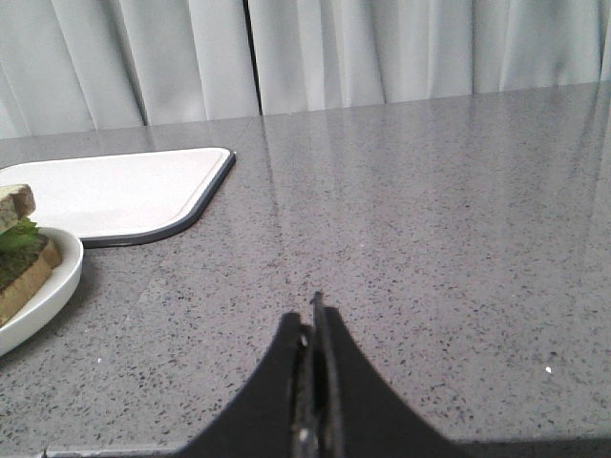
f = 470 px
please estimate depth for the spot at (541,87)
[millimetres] Approximately 733 millimetres
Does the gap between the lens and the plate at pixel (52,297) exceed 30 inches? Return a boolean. False
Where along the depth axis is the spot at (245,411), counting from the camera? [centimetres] Approximately 7.3 centimetres
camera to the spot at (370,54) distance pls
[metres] Approximately 0.719 metres
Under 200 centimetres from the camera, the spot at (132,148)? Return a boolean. True
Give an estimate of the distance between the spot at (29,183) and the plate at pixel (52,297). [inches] Approximately 12.5 inches
